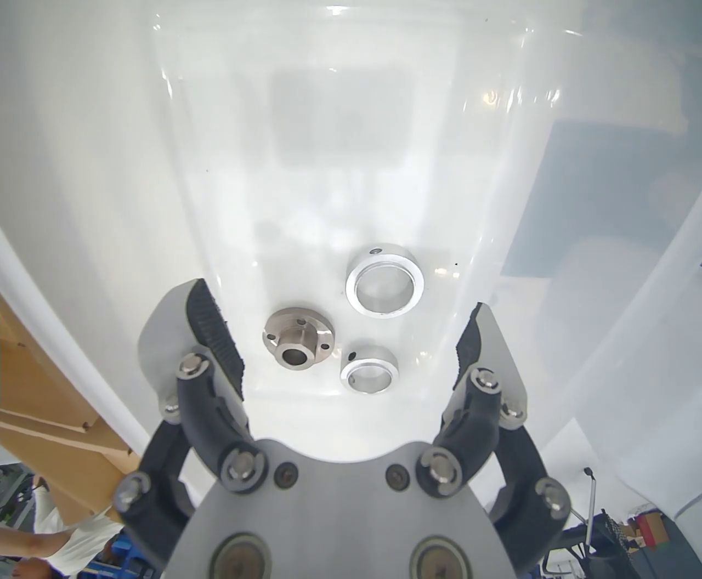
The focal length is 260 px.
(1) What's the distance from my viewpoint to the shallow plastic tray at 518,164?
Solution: 13.3 centimetres
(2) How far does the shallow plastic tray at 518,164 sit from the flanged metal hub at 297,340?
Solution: 16.7 centimetres
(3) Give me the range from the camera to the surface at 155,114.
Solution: 12.8 centimetres
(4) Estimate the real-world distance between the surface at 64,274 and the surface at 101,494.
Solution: 44.0 centimetres
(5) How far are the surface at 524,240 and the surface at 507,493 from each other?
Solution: 14.1 centimetres
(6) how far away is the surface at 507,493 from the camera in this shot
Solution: 6.7 centimetres
